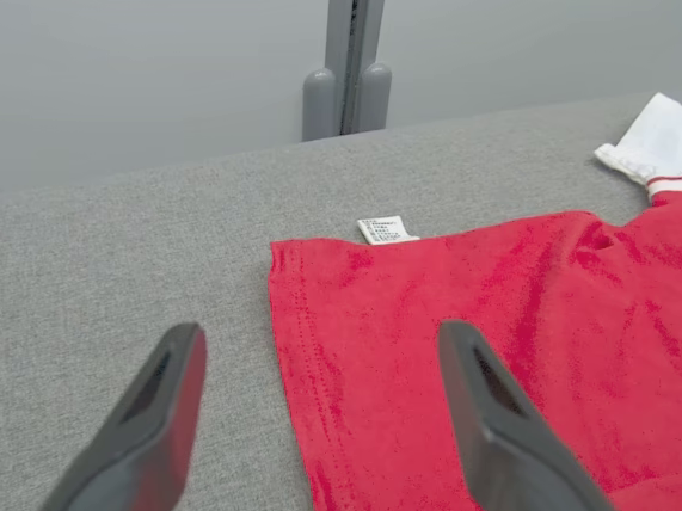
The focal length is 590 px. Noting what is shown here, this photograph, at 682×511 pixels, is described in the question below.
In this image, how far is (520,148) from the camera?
39.9 cm

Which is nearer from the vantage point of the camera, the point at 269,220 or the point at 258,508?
the point at 258,508

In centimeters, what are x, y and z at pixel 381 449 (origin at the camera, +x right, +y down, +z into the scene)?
(1.6, 7.5, 22.2)

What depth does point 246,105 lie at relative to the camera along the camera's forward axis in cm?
68.7

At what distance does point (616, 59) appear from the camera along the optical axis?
83.4 centimetres

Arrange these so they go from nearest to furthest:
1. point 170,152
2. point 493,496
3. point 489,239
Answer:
1. point 493,496
2. point 489,239
3. point 170,152

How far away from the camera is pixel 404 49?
71.3 centimetres

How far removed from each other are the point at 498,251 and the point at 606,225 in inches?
2.53

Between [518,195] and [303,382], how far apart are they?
189 millimetres

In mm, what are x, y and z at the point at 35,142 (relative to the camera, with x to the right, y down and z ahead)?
(-328, -122, 630)

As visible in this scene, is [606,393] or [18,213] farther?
[18,213]

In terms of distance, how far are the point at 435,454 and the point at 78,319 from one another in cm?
17.2

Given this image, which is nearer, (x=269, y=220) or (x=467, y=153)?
(x=269, y=220)

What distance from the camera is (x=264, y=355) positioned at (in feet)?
0.840

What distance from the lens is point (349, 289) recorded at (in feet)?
0.901

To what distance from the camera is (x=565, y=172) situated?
1.232ft

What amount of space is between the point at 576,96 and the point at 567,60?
6.8cm

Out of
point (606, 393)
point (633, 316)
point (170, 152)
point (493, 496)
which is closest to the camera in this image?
point (493, 496)

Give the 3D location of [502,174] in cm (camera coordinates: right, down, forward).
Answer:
(10.1, -5.1, 37.2)

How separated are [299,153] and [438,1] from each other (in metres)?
0.394

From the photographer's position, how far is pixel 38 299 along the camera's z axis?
27.7cm

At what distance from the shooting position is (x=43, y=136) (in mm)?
628

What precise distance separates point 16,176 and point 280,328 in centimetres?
52.4
